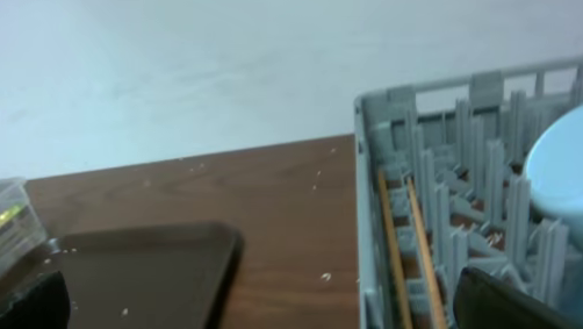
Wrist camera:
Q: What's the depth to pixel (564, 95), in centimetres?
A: 44.3
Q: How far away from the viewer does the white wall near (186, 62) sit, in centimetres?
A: 57.9
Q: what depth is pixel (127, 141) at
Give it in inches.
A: 26.4
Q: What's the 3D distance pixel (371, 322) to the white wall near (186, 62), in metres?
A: 0.496
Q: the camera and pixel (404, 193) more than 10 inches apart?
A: yes
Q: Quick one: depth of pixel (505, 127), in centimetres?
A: 45.5
